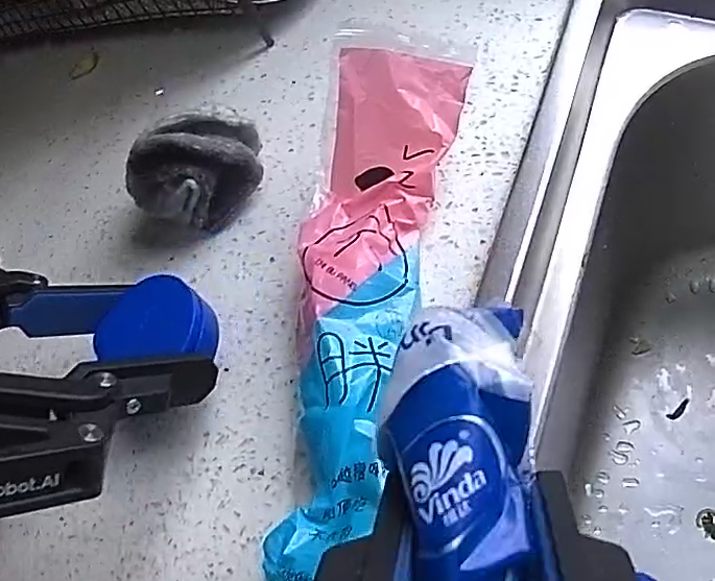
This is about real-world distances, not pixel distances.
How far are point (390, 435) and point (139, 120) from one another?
0.868ft

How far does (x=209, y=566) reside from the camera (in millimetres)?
195

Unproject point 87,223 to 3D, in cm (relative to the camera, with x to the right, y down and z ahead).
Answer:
(-13.3, -3.3, 28.7)

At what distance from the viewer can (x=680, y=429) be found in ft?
1.086

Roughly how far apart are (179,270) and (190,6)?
0.498 ft

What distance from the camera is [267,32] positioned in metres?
0.311

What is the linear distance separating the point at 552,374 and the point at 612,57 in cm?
14.7

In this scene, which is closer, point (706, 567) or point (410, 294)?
point (410, 294)

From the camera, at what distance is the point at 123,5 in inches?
12.71

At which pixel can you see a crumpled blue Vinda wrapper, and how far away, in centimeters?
(458, 483), 9.4 centimeters

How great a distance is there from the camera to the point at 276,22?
1.025 feet

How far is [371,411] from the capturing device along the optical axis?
0.181 metres

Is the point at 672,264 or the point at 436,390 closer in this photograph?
the point at 436,390

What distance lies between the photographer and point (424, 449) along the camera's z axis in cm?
9.8

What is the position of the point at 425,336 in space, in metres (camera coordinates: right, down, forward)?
(0.012, 0.008, 0.112)

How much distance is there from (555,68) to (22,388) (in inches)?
8.87

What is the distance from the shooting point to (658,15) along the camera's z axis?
0.251 m

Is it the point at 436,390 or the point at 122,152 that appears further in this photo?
the point at 122,152
